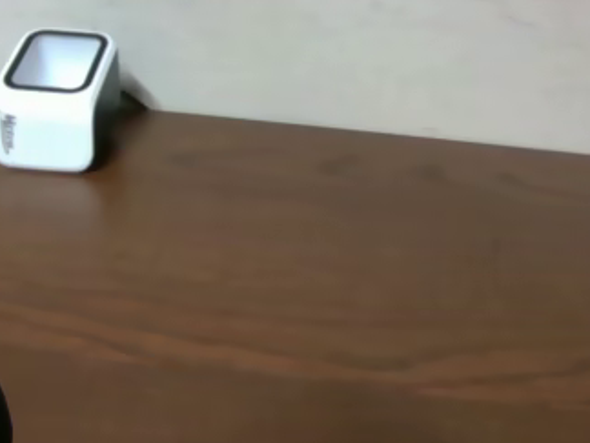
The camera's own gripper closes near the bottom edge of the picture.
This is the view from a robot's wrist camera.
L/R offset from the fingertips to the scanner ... left by 193 mm
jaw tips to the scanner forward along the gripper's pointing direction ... 376 mm
